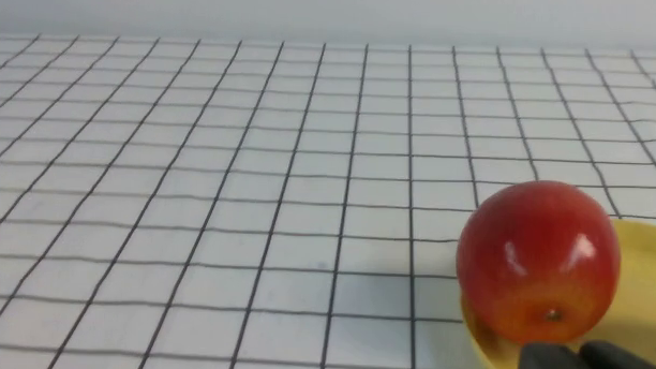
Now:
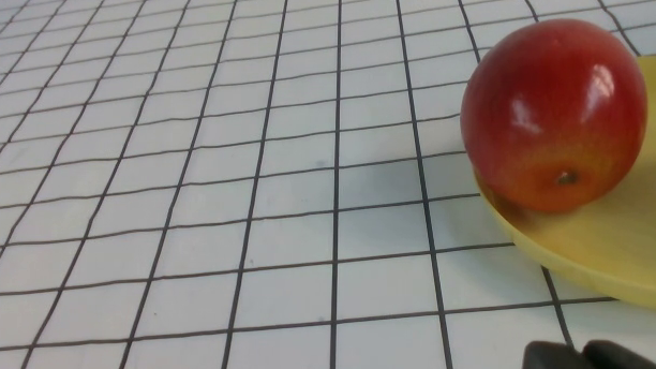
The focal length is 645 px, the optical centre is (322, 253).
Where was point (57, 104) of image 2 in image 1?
[81, 161]
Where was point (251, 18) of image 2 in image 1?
[275, 111]
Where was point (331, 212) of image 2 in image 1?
[325, 316]
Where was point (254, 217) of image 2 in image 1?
[253, 308]
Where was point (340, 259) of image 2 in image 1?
[328, 363]
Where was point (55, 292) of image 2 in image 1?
[53, 353]
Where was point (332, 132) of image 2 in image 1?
[336, 236]
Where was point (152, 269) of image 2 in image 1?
[150, 345]
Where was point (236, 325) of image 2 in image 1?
out of view
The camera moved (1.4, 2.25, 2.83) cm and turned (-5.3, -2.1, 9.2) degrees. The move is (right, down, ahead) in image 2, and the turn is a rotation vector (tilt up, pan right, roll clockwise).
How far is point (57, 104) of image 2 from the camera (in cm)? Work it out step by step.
Same point in image 1: (81, 161)
Lens distortion: small
With the camera's turn undone = (81, 161) rotated by (5.3, 2.1, -9.2) degrees = (88, 139)
Shift in y = 139 - 104 = 35 px
Pixels from centre = 139 - 253 = -114 px
Depth = (focal length · move down - pixels from centre · move ahead) / shift = (645 · 2.25 - (-114) · 2.83) / 35 = (1451.25 - (-322.62)) / 35 = 1773.87 / 35 = 50.7 cm
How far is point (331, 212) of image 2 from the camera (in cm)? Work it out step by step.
Same point in image 1: (325, 316)
Lens distortion: small
With the camera's turn undone = (325, 316) rotated by (5.3, 2.1, -9.2) degrees = (354, 253)
Shift in y = 253 - 212 = 41 px
Pixels from centre = 253 - 253 = 0 px
Depth = (focal length · move down - pixels from centre · move ahead) / shift = (645 · 2.25 - 0 · 2.83) / 41 = (1451.25 - 0) / 41 = 1451.25 / 41 = 35.4 cm
